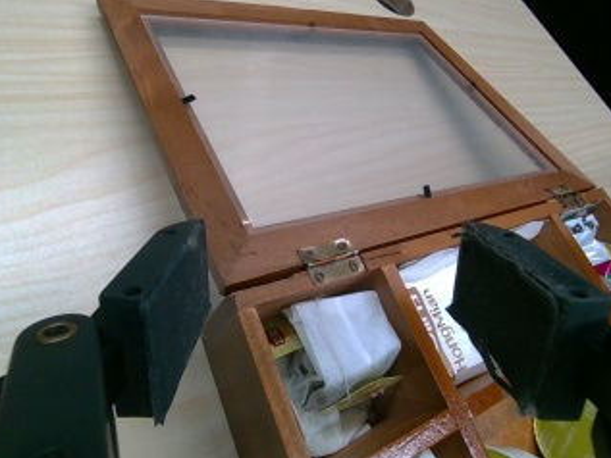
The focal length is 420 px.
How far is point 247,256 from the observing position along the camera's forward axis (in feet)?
0.489

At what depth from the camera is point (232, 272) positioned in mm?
143

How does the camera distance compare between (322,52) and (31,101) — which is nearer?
(31,101)

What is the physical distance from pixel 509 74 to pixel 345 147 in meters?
0.252

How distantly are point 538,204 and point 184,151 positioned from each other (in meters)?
0.191

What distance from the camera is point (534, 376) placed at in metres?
0.073

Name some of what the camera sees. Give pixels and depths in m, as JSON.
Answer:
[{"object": "tea sachets", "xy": [344, 335], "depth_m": 0.151}]

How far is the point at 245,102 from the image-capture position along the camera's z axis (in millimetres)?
250

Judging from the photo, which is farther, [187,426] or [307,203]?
[307,203]

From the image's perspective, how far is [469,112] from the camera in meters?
0.350

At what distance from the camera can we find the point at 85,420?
49mm

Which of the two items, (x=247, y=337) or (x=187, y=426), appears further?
(x=187, y=426)

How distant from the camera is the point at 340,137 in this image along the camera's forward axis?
0.270 metres

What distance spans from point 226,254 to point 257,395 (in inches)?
1.88

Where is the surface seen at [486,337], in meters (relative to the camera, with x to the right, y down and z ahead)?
(0.038, 0.023, 0.088)

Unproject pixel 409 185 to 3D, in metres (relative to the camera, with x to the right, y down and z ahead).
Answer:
(0.068, -0.028, 0.275)

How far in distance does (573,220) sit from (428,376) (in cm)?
16.0

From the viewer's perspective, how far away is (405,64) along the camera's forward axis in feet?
1.135
